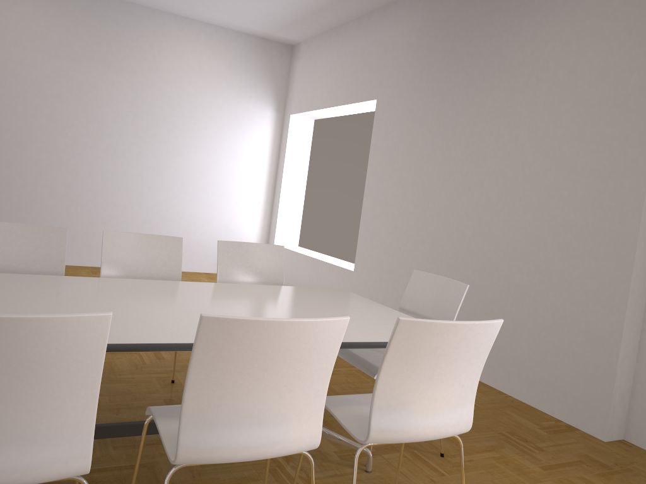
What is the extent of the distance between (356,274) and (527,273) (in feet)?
7.88

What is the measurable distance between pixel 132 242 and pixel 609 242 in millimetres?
3006

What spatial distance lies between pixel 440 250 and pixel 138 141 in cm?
452

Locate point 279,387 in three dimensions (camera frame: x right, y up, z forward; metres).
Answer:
(-0.13, -0.48, 1.70)

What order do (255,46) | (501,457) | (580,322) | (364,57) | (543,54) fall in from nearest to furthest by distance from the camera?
1. (501,457)
2. (580,322)
3. (543,54)
4. (364,57)
5. (255,46)

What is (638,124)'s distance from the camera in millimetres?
3499

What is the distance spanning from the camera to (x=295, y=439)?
176cm

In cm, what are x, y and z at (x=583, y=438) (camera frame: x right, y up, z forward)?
(164, -131, 352)

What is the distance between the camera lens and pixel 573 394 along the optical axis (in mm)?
3730

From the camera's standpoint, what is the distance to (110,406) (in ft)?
10.1

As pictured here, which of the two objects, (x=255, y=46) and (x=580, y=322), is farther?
(x=255, y=46)

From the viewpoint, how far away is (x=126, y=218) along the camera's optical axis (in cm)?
755

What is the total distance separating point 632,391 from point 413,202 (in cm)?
254

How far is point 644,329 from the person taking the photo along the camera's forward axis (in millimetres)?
3531

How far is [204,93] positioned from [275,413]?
6.79m

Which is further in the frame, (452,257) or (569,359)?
(452,257)

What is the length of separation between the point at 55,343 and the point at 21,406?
191 millimetres

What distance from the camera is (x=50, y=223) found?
281 inches

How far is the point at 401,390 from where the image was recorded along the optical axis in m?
1.94

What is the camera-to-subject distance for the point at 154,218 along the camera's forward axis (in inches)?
304

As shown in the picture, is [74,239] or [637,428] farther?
[74,239]

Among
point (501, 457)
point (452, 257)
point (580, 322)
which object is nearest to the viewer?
point (501, 457)

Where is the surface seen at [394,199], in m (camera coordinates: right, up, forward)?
(0.73, 0.32, 5.73)
